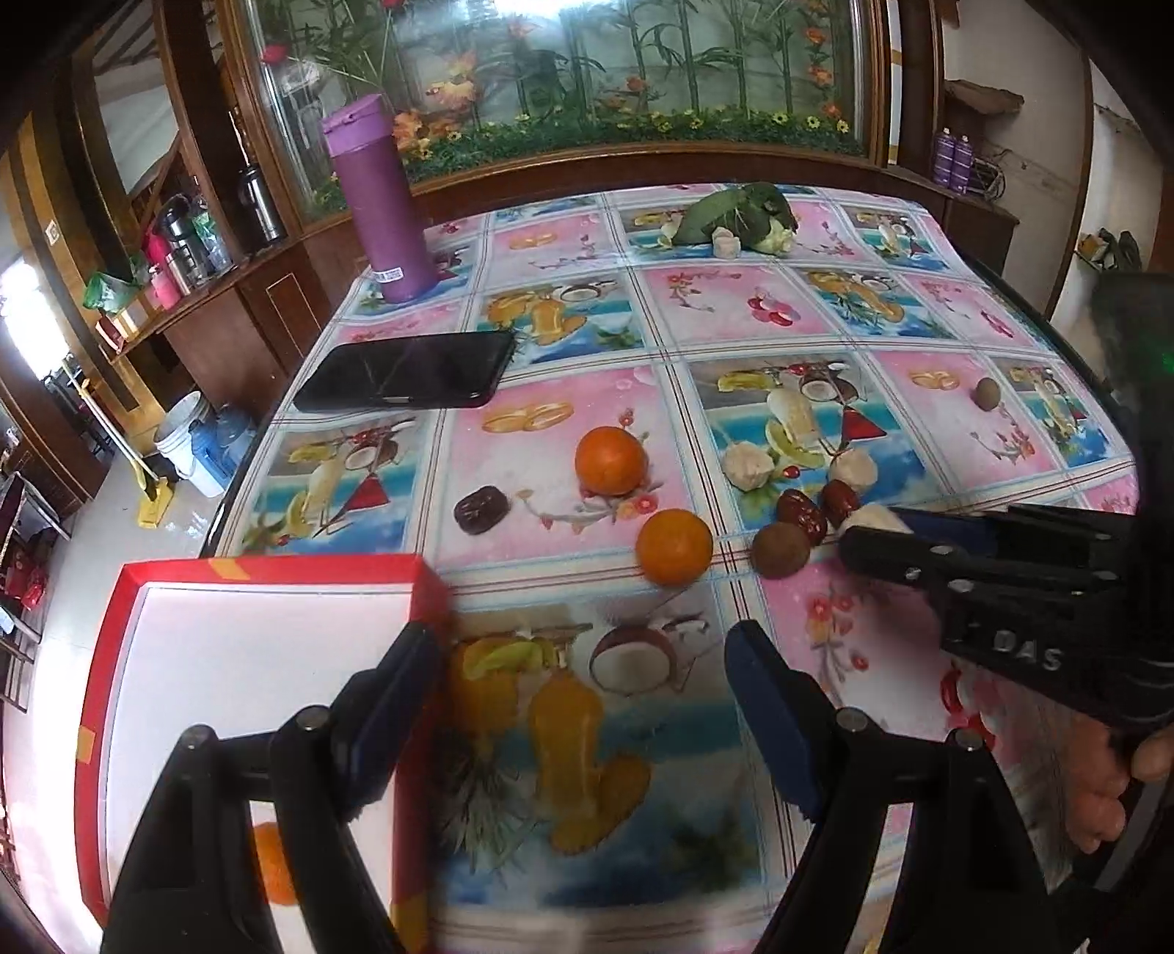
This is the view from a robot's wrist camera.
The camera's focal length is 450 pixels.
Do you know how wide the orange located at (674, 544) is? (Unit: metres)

It measures about 0.031 m.

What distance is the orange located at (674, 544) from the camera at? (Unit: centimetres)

Close to 17.2 cm.

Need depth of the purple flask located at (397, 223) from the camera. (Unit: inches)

13.5 in or so.

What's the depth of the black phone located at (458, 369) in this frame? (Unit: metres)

Approximately 0.288 m.

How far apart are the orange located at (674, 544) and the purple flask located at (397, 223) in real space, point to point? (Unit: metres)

Close to 0.393 m.

